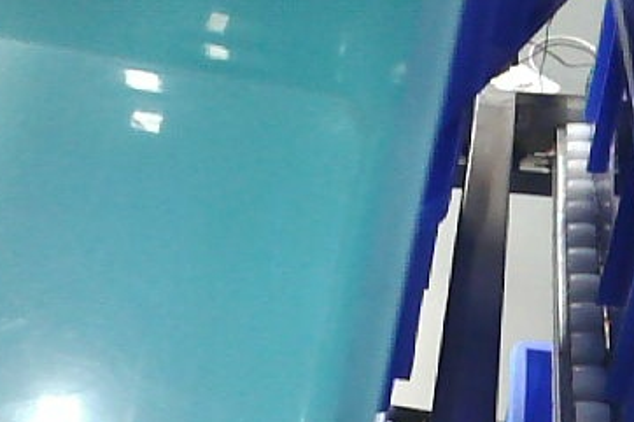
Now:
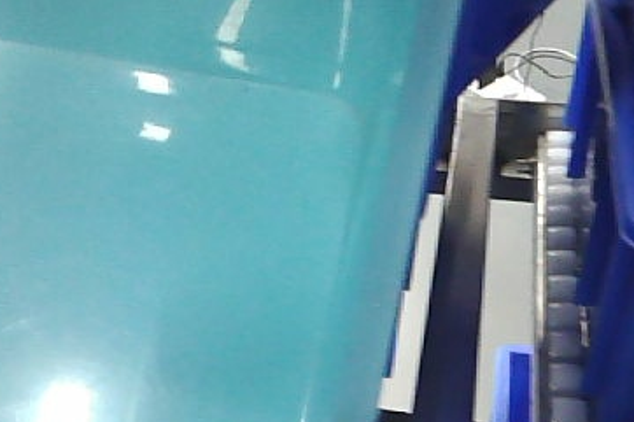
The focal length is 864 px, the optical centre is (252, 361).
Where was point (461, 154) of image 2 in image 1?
[479, 148]
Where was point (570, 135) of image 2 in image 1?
[589, 128]
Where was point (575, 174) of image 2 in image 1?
[596, 168]
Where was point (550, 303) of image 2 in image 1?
[571, 303]
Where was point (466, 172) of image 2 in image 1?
[485, 166]
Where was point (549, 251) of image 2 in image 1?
[569, 248]
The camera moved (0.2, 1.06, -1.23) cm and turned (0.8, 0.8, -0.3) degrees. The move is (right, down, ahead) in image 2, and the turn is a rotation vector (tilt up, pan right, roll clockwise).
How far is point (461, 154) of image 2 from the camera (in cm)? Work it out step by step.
Same point in image 1: (479, 148)
Lens distortion: small
Corrected for the turn = (479, 148) rotated by (-0.8, -0.8, 0.3) degrees = (466, 163)
Shift in y = 163 - 154 = 9 px, too small to triangulate
Depth ≈ 80.0 cm
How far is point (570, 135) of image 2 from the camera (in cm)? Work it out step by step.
Same point in image 1: (589, 128)
Lens distortion: small
Corrected for the turn = (589, 128) rotated by (-0.8, -0.8, 0.3) degrees = (575, 144)
Shift in y = 144 - 135 = 9 px, too small to triangulate
Depth ≈ 81.8 cm
